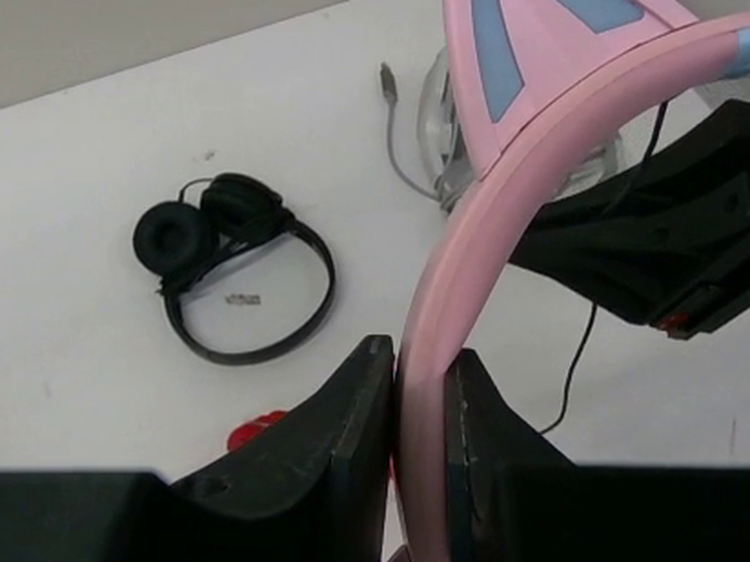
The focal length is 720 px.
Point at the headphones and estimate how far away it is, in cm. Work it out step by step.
Position in the image: (179, 246)
Edges: (166, 315), (304, 224)
Size in the image = √((304 - 166)² + (315 - 224)²) = 165 px
True size ≈ 14.4 cm
Distance from the camera = focal length × true size / size in the image = 720 × 14.4 / 165 = 62.8 cm
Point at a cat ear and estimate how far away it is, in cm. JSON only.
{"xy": [543, 10], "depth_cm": 13.4}
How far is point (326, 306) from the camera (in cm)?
63.2
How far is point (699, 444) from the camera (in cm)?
62.2
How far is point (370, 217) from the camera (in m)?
0.698
